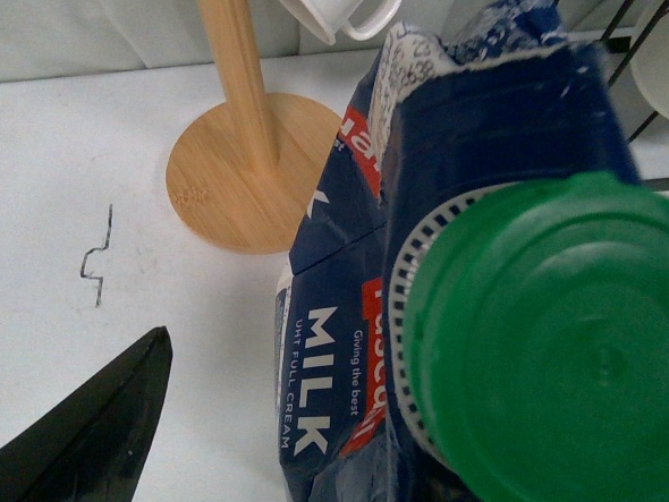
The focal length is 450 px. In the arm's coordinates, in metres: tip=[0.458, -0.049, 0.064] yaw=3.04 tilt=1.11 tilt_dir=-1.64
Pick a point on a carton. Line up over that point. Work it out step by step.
Carton: at (336, 355)
Going straight down, the gripper lands at: (344, 354)
Gap right in the image ≈ -0.002 m
Gap up in the image ≈ 0.001 m
Image right, in the arm's axes = (cos(yaw), sin(yaw)) = (cos(3.04), sin(3.04)) = (-0.995, 0.101)
Image up, in the arm's axes = (-sin(yaw), cos(yaw)) = (-0.101, -0.995)
Move = gap right × image right + gap up × image up = -0.002 × (-0.995, 0.101) + 0.001 × (-0.101, -0.995) = (0.002, -0.001) m
New position = tip + move = (0.458, -0.049) + (0.002, -0.001) = (0.460, -0.050) m
Length of the move = √(0.002² + (-0.001)²) = 0.002 m
Lined up before moving (within 0.02 m)? 0.002 < 0.02, so yes
